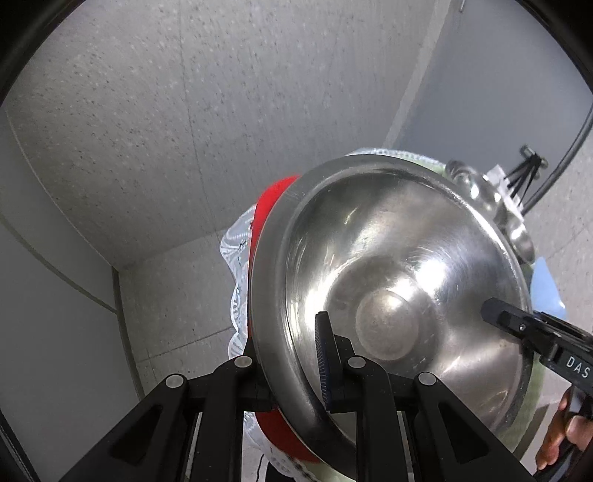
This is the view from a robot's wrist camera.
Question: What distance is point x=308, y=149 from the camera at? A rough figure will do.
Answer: 110 centimeters

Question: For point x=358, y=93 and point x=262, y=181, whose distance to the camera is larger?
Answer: Point x=262, y=181

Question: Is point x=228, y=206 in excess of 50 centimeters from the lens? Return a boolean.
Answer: True

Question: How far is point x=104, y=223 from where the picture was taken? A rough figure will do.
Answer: 75 centimeters

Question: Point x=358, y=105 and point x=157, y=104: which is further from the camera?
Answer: Point x=358, y=105

